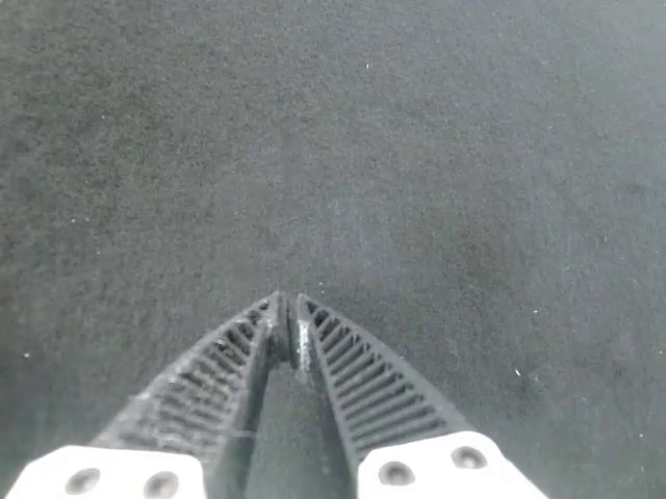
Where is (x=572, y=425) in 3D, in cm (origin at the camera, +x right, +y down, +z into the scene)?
(8.1, 6.0, 15.5)

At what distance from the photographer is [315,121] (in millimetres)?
179

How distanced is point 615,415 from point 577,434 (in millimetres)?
17

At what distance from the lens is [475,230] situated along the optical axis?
0.576 ft

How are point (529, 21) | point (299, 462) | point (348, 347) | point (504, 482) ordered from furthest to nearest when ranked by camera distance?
point (529, 21), point (299, 462), point (348, 347), point (504, 482)

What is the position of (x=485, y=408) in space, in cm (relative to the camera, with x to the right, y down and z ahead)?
(5.1, 5.3, 15.3)

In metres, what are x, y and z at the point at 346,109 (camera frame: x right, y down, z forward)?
(0.008, -0.052, 0.184)

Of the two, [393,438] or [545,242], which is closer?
[393,438]

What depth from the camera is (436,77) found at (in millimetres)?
198

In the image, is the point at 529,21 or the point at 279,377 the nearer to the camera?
the point at 279,377

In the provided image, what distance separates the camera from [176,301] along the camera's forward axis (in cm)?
14.6

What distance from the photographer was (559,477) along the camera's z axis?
148 millimetres

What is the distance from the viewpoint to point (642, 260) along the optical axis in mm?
181

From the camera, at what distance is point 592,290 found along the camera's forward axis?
17.5 cm

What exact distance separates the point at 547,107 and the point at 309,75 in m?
0.10

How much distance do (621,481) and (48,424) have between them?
173 millimetres

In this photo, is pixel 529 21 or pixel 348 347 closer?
pixel 348 347

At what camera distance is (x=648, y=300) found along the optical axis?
0.586 feet

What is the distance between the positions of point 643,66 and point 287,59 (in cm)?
16.5

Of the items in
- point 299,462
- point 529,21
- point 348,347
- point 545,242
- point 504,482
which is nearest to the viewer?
point 504,482

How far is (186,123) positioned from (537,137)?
14.0cm

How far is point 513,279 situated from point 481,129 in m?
0.06

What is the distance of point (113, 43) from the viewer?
0.17 metres
